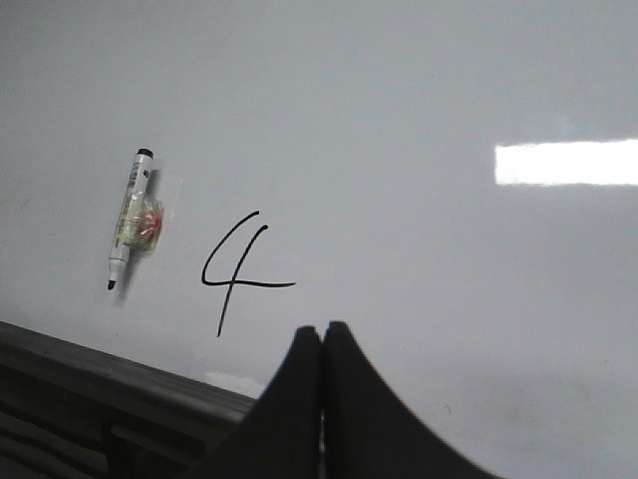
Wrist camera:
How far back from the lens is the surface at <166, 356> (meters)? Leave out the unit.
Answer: 0.382
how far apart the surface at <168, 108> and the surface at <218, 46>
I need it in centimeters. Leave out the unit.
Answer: 8.2
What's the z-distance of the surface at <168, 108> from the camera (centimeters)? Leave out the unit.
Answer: 50.9
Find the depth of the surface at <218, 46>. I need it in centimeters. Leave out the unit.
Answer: 50.8
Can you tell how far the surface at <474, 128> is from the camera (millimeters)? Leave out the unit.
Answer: 335
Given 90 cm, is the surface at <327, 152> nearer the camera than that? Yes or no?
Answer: Yes.
